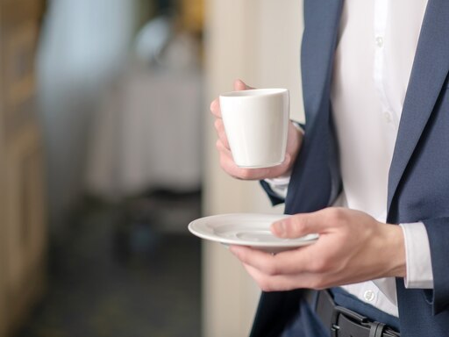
Q: Tell me the distance between the camera and the white saucer near <246, 232>. Reply in plain English.
A: 137 cm, roughly.
Q: How far off is the white ceramic mug near <256, 125> from whoever took this picture? Reply in plain English.
A: Somewhere near 140 cm.
Q: Range to the spot at <238, 118>? Reply in plain English.
A: Estimated at 139 cm.
Q: Please report the distance between the lens and the spot at <372, 197>. Reply in plain English.
A: Around 154 cm.
Q: What's the distance from my viewpoint to the spot at <407, 231>? Reply in plain English.
A: Approximately 132 cm.
Q: Could you estimate how far the spot at <259, 145> is from the camera? Reply in plain English.
A: The depth is 141 cm.
